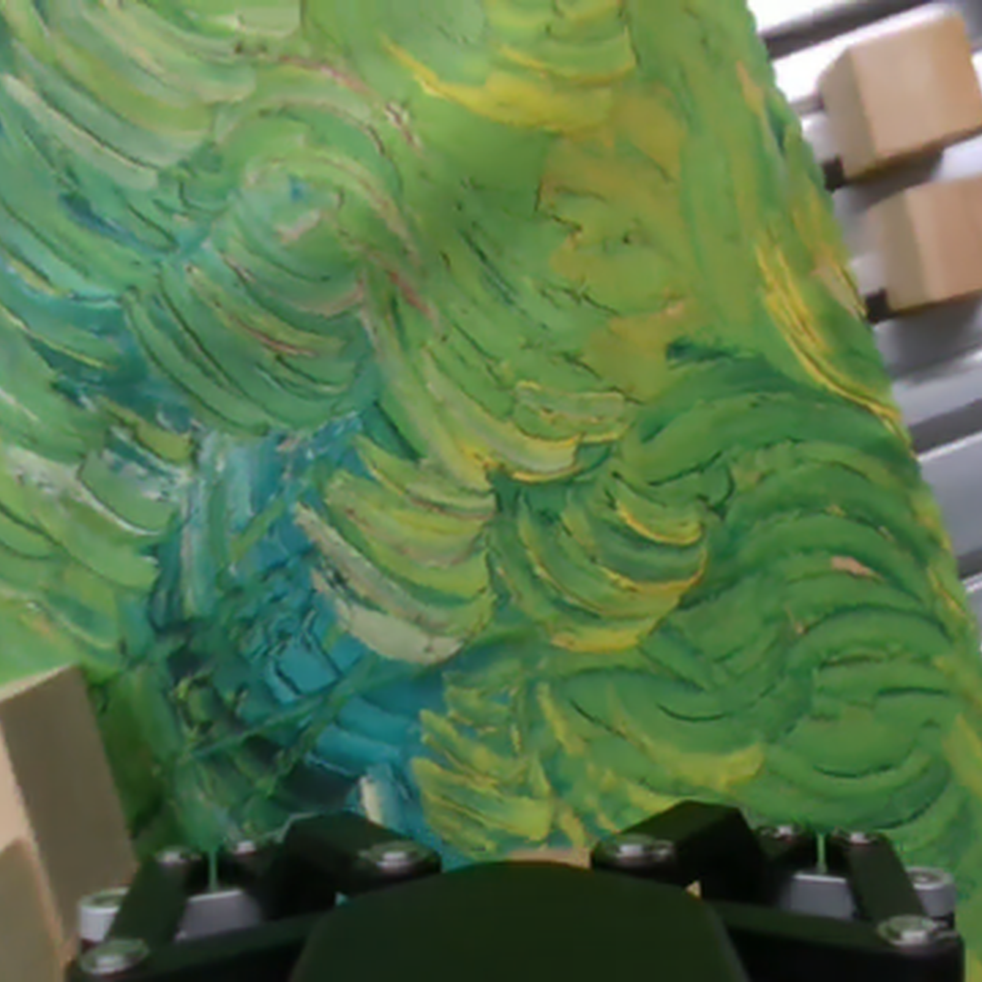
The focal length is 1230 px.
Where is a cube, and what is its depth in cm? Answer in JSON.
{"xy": [950, 227], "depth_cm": 32.3}
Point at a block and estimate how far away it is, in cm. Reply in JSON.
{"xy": [901, 94], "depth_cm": 32.1}
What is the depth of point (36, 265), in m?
0.339
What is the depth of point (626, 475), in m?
0.349
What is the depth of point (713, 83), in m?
0.346
